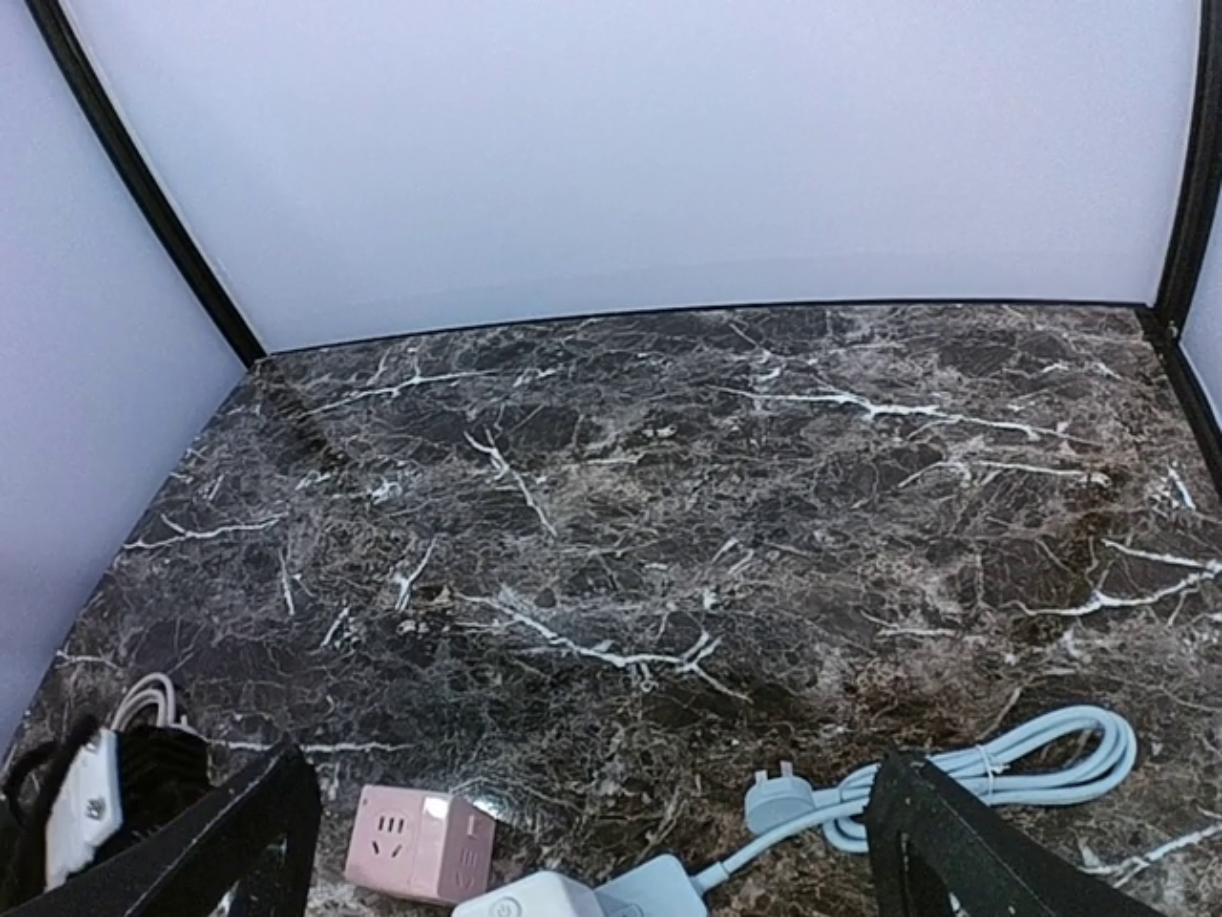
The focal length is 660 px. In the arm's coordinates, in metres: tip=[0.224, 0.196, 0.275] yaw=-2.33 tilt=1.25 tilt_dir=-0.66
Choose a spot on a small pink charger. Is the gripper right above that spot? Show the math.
Small pink charger: pixel (422, 845)
Where the gripper would land: below the picture
Offset right in the picture ≈ -0.152 m
Offset up in the picture ≈ 0.037 m
Picture right, in the arm's axes = (cos(yaw), sin(yaw)) = (cos(-2.33), sin(-2.33)) = (-0.688, -0.725)
Picture up, in the arm's axes = (-sin(yaw), cos(yaw)) = (0.725, -0.688)
Move = offset right × picture right + offset up × picture up = -0.152 × (-0.688, -0.725) + 0.037 × (0.725, -0.688) = (0.131, 0.085) m
New position = tip + move = (0.224, 0.196) + (0.131, 0.085) = (0.355, 0.281) m
Distance to move = √(0.131² + 0.085²) = 0.156 m
Lined up (within 0.02 m)? 0.156 ≥ 0.02, so no
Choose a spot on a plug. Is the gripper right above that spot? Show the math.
Plug: pixel (778, 801)
Where the gripper would land: below the picture
Offset right in the picture ≈ 0.027 m
Offset up in the picture ≈ 0.056 m
Picture right, in the arm's axes = (cos(yaw), sin(yaw)) = (cos(-2.33), sin(-2.33)) = (-0.688, -0.725)
Picture up, in the arm's axes = (-sin(yaw), cos(yaw)) = (0.725, -0.688)
Move = offset right × picture right + offset up × picture up = 0.027 × (-0.688, -0.725) + 0.056 × (0.725, -0.688) = (0.022, -0.058) m
New position = tip + move = (0.224, 0.196) + (0.022, -0.058) = (0.246, 0.138) m
Distance to move = √(0.022² + (-0.058)²) = 0.062 m
Lined up (within 0.02 m)? 0.062 ≥ 0.02, so no
